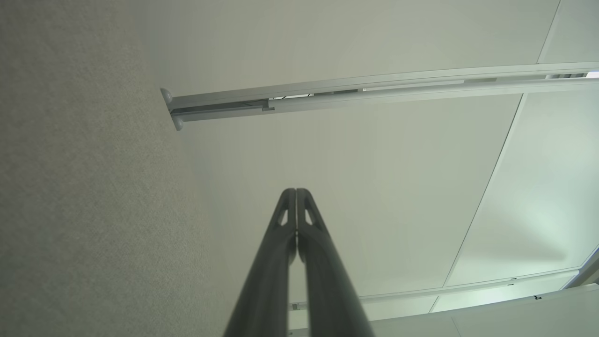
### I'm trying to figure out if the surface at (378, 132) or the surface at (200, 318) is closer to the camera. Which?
the surface at (200, 318)

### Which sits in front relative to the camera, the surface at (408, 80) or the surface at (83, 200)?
the surface at (83, 200)

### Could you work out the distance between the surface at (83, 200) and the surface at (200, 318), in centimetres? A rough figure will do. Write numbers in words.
twenty-six centimetres

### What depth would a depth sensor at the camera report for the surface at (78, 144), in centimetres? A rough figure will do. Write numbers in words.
seventeen centimetres

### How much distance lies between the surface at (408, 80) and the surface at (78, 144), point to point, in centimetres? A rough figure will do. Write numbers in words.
fifty-four centimetres

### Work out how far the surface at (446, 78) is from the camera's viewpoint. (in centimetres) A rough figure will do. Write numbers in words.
forty-eight centimetres

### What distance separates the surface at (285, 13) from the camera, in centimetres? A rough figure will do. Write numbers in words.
fifty centimetres

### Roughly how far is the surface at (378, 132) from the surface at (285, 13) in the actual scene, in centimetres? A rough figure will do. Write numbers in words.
thirty-nine centimetres

